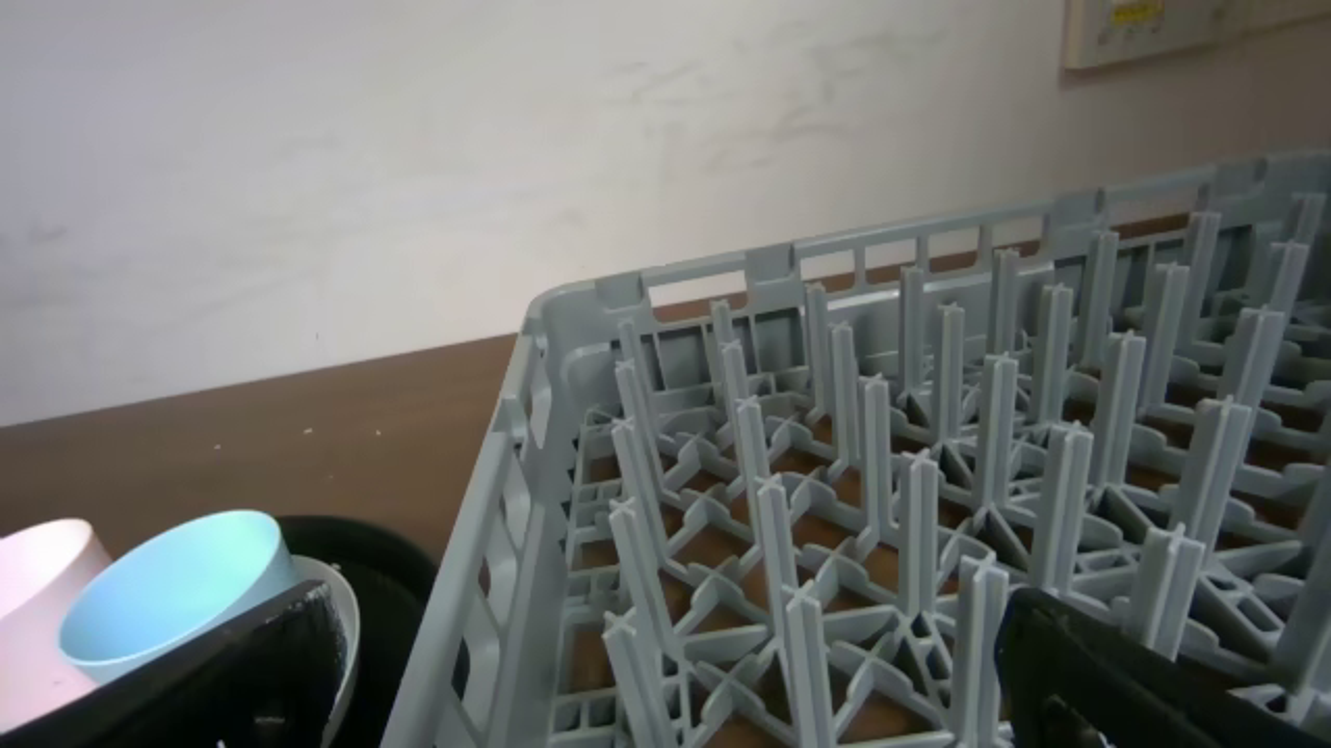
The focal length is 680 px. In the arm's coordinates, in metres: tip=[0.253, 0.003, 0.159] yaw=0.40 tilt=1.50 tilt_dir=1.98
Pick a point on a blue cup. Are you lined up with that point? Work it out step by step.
Blue cup: pixel (177, 593)
Going straight down, the gripper lands: below the picture
Gap right in the picture ~ -0.227 m
Gap up in the picture ~ 0.134 m
Picture right, in the arm's axes = (cos(yaw), sin(yaw)) = (cos(0.40), sin(0.40)) = (0.921, 0.389)
Picture up, in the arm's axes = (-sin(yaw), cos(yaw)) = (-0.389, 0.921)
Move = gap right * picture right + gap up * picture up = -0.227 * (0.921, 0.389) + 0.134 * (-0.389, 0.921) = (-0.261, 0.035) m
Goal = tip + move = (0.253, 0.003) + (-0.261, 0.035) = (-0.008, 0.038) m
Length of the move = sqrt((-0.261)**2 + 0.035**2) = 0.263 m
Lined up (within 0.02 m)? 0.263 >= 0.02, so no
